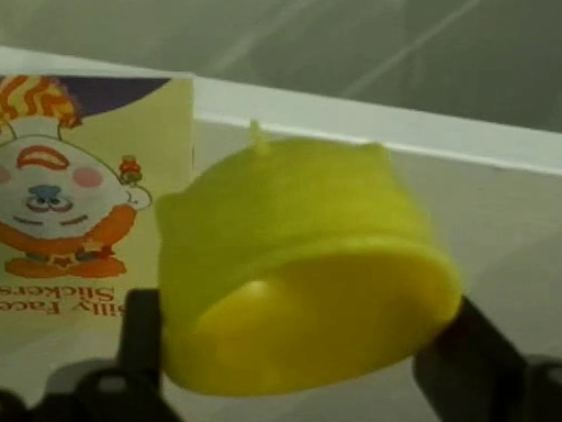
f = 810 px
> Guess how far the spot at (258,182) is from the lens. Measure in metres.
0.143
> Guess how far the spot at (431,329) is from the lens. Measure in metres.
0.158
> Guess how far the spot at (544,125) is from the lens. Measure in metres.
0.713
